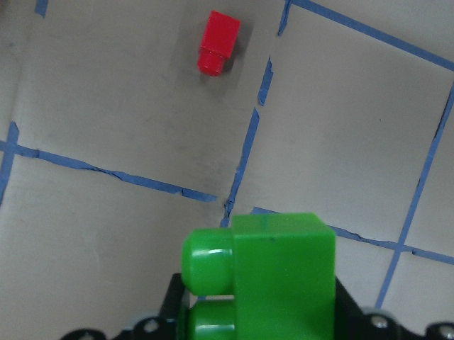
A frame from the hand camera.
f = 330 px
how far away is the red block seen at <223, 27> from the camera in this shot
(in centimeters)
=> Roughly 32.1 cm from the viewpoint.
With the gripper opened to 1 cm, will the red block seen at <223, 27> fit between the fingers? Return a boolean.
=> False
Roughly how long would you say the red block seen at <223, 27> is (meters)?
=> 0.058 m.
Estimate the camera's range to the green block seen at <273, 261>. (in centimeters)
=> I'd say 11.7 cm.
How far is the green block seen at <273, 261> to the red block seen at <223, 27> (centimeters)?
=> Approximately 26.8 cm.
